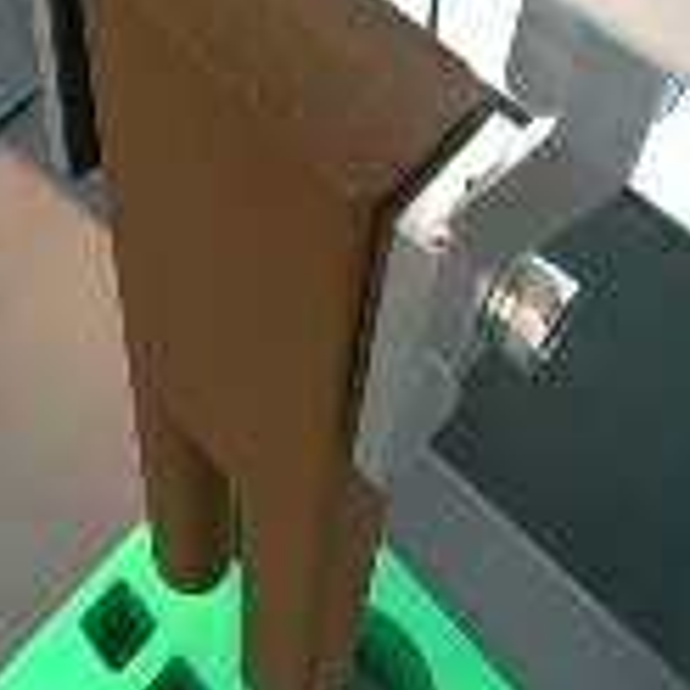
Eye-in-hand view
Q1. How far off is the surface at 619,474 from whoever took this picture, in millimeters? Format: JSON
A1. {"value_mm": 440}

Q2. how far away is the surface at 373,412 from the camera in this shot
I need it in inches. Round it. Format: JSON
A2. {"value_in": 5}

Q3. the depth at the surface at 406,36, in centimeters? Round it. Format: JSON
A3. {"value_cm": 12}

